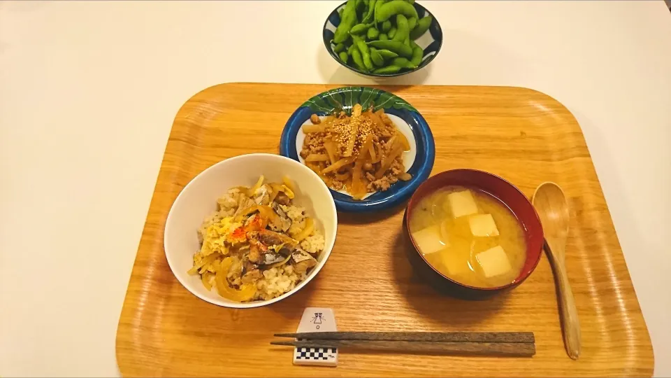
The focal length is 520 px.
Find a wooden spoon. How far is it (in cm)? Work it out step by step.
Location: (556, 254)
Edge pixels: (546, 183), (576, 359)
Size in the image = √((576 - 546)² + (359 - 183)²) = 179 px
Actual size ≈ 15.8 cm
Depth = focal length · actual size / size in the image = 520 · 15.8 / 179 = 45.9 cm
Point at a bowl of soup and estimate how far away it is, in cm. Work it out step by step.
Location: (472, 234)
Edge pixels: (407, 207), (537, 260)
Size in the image = √((537 - 407)² + (260 - 207)²) = 140 px
Actual size ≈ 11.6 cm
Depth = focal length · actual size / size in the image = 520 · 11.6 / 140 = 43.1 cm
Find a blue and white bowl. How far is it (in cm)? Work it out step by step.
Location: (398, 117)
Edge pixels: (296, 109), (430, 169)
Size in the image = √((430 - 296)² + (169 - 109)²) = 147 px
Actual size ≈ 14.2 cm
Depth = focal length · actual size / size in the image = 520 · 14.2 / 147 = 50.2 cm
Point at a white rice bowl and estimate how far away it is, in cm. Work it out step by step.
Location: (207, 205)
Edge pixels: (163, 244), (330, 195)
Size in the image = √((330 - 163)² + (244 - 195)²) = 174 px
Actual size ≈ 14.5 cm
Depth = focal length · actual size / size in the image = 520 · 14.5 / 174 = 43.3 cm
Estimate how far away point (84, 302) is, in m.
0.460
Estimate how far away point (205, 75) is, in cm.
62.3
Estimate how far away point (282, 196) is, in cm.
45.3
